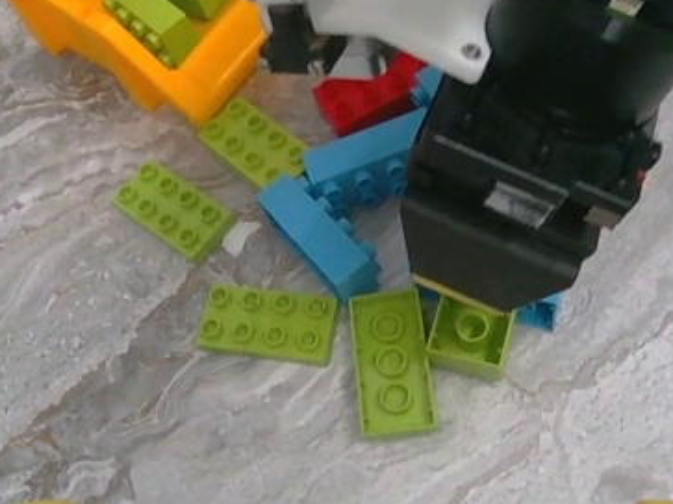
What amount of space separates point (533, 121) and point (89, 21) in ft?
0.802

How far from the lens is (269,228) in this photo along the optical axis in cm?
37.1

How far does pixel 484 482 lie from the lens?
294mm

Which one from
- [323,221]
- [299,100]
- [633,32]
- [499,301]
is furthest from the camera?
[299,100]

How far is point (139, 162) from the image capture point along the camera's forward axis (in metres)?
0.409

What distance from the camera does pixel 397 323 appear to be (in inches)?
12.66

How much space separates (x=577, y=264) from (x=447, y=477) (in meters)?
0.120

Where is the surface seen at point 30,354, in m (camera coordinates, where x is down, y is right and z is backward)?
(0.052, -0.155, -0.366)

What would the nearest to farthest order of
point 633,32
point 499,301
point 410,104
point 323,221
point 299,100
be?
point 633,32
point 499,301
point 323,221
point 410,104
point 299,100

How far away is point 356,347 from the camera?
12.53 inches

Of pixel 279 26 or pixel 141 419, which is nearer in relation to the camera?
pixel 279 26

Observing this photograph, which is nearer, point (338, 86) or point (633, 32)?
point (633, 32)

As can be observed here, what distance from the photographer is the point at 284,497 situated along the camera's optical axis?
308 mm

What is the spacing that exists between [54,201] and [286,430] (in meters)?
0.195

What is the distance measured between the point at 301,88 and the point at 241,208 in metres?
0.080

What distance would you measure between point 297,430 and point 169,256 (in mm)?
117

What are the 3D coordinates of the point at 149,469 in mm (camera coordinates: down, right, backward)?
(98, -84, -326)

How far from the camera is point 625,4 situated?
165mm

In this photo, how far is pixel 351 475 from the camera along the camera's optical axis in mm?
306

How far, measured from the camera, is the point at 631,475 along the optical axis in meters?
0.284

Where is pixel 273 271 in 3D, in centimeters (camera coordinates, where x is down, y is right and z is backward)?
(1.0, -3.1, -36.0)

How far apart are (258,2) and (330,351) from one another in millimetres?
163

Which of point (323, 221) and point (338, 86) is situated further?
point (338, 86)
